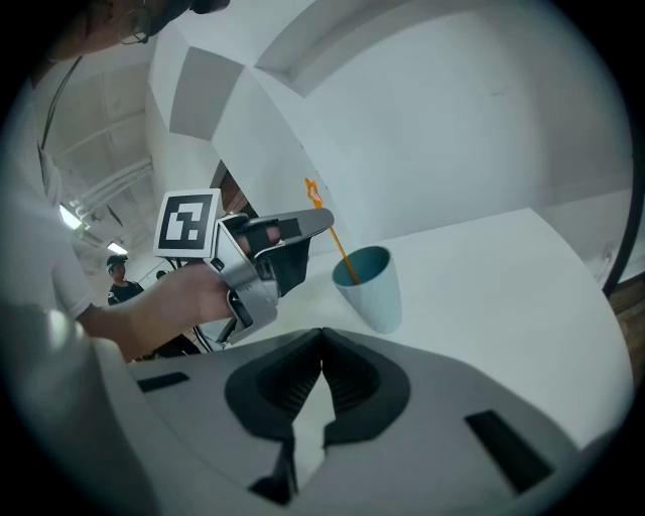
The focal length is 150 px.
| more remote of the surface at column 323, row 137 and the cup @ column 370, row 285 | the surface at column 323, row 137 |
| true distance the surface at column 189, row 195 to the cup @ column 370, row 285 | 7.9 in |
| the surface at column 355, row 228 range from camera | 20.6 in |
